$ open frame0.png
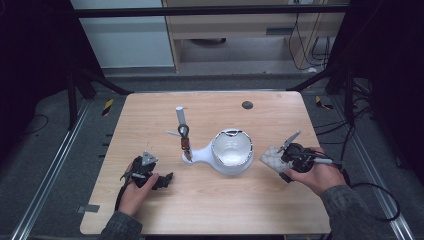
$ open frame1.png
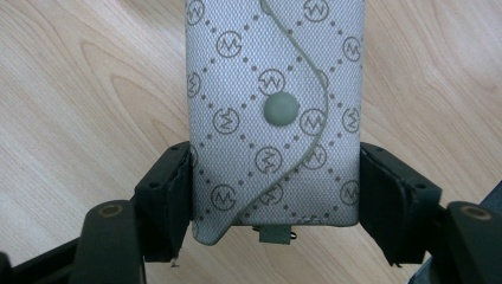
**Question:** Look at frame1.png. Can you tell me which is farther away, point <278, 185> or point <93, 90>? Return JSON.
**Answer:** {"estimate": "point <93, 90>"}

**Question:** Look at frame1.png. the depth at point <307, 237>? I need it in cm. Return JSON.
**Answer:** {"estimate_cm": 19.5}

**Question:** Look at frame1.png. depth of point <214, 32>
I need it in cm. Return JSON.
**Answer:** {"estimate_cm": 7.8}

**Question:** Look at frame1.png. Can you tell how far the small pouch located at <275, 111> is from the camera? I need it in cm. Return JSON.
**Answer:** {"estimate_cm": 7.9}

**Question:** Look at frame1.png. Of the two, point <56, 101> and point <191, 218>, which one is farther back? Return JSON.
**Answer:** {"estimate": "point <56, 101>"}

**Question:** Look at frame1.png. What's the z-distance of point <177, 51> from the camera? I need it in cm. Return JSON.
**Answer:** {"estimate_cm": 17.6}

